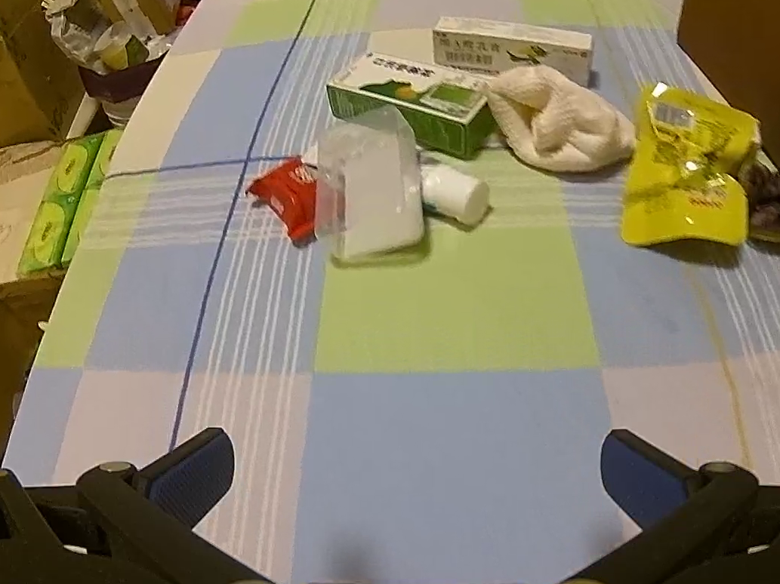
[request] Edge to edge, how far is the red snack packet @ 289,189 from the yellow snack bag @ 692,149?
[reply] 0.186 metres.
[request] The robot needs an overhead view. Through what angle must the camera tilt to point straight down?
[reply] 36 deg.
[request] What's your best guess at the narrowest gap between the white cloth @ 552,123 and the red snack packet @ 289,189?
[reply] 0.121 metres.
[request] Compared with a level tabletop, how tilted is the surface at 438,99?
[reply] 3 deg.
